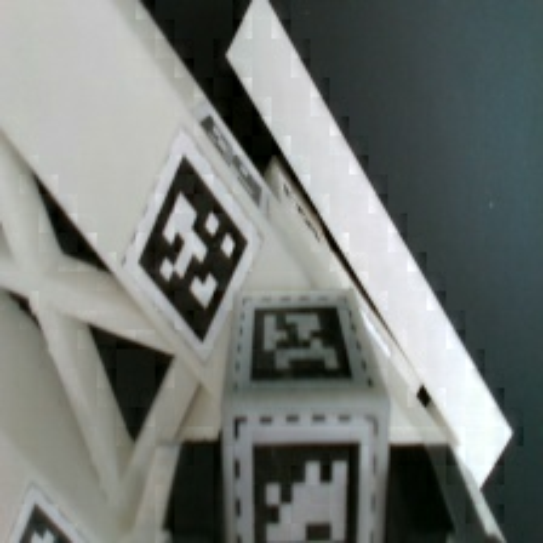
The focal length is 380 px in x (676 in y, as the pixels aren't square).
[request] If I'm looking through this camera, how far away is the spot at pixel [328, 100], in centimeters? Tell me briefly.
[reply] Close to 18.5 centimetres.
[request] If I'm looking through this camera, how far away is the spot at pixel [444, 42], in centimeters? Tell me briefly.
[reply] Close to 18.3 centimetres.
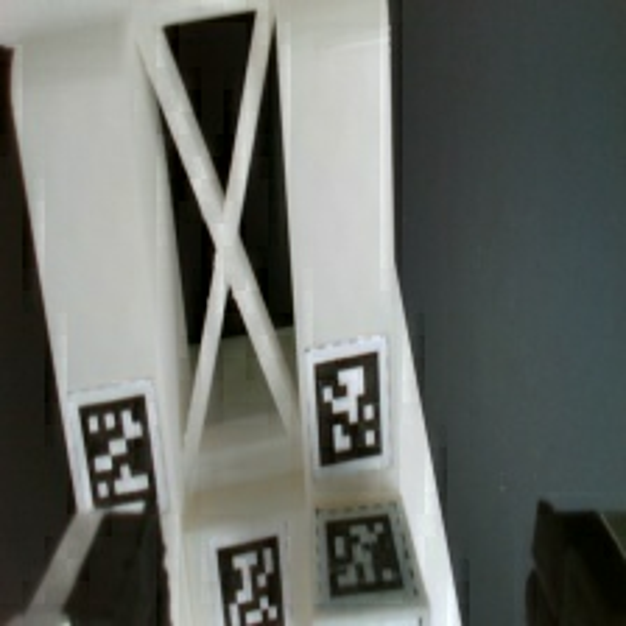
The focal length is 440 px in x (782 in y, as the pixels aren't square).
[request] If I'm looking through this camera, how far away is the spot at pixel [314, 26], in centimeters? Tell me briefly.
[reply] Close to 11.9 centimetres.
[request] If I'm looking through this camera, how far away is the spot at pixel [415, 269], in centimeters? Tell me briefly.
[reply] Close to 23.2 centimetres.
